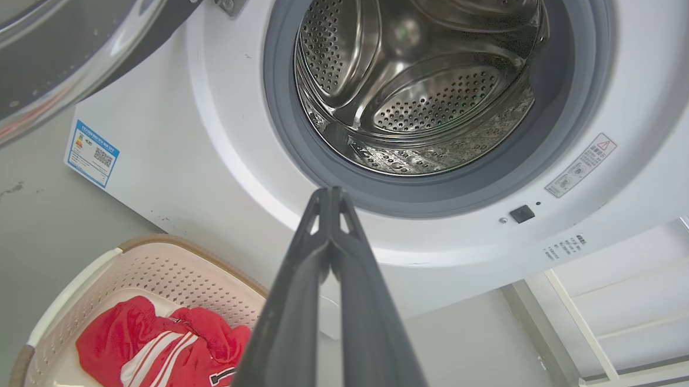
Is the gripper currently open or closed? It is closed.
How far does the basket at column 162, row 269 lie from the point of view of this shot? 41.7 centimetres
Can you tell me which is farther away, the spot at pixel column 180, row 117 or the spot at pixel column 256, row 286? The spot at pixel column 256, row 286
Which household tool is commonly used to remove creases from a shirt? An iron
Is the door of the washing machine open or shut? The door of the washing machine is open.
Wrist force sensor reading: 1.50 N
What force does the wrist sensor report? 1.50 N
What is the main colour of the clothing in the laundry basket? The clothing in the basket is mainly red.
